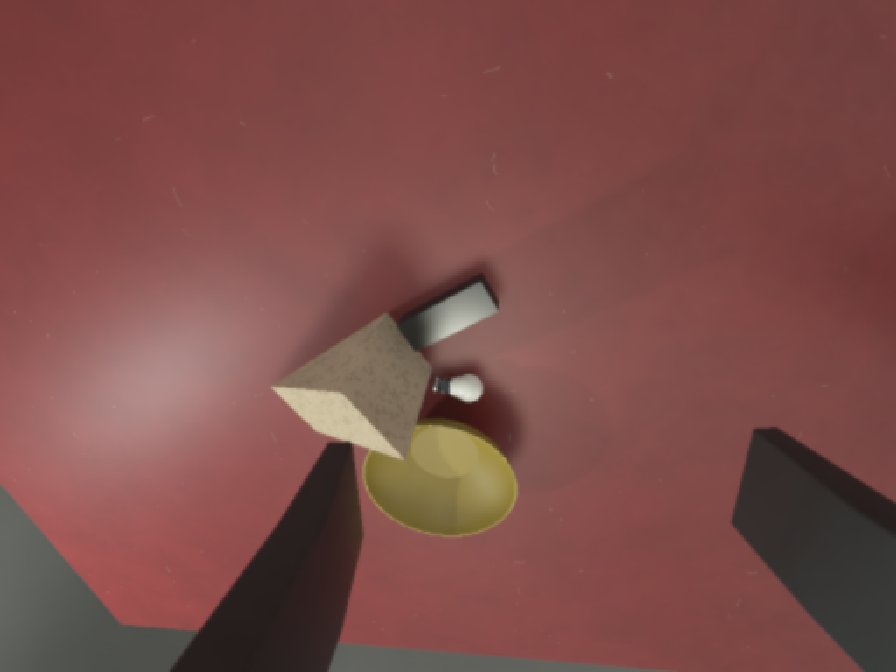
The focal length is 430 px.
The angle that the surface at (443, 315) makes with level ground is 1 degree.
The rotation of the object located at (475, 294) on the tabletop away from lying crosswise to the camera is 32 degrees.
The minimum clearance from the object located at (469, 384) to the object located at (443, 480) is 1.6 cm.
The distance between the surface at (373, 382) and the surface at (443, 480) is 15.9 cm.
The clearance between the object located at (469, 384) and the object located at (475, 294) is 2.9 cm.
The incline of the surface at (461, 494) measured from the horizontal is 39 degrees.
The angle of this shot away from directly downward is 30 degrees.
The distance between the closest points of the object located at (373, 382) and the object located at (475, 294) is 0.6 cm.
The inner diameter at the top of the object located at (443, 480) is 11.5 cm.
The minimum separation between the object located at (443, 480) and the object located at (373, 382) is 1.3 cm.
